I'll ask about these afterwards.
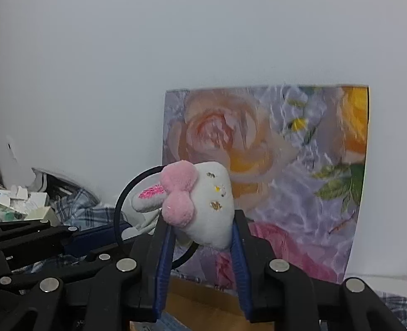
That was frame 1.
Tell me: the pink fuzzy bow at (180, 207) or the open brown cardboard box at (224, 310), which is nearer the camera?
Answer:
the pink fuzzy bow
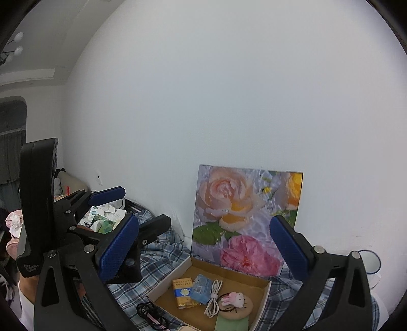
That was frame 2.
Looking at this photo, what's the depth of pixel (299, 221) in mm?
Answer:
~346 mm
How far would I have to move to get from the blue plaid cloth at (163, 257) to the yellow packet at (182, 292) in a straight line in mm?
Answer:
~165 mm
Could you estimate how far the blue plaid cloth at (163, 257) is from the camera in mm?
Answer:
~430 mm
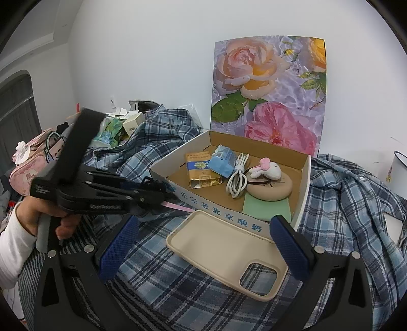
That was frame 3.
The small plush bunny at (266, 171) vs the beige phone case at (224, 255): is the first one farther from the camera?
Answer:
yes
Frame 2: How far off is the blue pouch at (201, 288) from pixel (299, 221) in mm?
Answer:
~300 mm
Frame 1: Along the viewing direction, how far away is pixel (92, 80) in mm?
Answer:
~480 mm
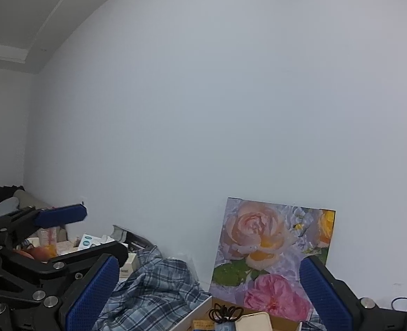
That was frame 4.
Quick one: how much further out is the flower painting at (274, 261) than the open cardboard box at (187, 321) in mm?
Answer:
~97 mm
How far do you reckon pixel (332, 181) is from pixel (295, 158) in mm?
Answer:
~110 mm
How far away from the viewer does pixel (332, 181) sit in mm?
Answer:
~456 mm
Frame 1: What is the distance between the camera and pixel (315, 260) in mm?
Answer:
~290 mm
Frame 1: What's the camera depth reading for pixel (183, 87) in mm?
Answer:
~383 mm
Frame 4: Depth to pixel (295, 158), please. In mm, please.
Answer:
~511 mm
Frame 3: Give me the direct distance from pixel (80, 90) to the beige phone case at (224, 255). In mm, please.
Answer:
~2230 mm
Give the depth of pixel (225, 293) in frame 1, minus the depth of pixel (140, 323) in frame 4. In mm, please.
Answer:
-74 mm
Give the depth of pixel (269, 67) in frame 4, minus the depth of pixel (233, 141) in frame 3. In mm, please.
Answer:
230 mm
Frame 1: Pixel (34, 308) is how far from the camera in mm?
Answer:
~51 mm
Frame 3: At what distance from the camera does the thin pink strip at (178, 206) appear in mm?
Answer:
~223 mm
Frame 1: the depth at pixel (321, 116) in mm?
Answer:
~274 mm
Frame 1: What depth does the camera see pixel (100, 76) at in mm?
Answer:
~467 mm
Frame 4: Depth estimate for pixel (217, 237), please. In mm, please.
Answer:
~608 mm
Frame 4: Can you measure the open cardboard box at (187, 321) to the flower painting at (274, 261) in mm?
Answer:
~255 mm
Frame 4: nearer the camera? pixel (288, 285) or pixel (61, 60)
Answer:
pixel (288, 285)
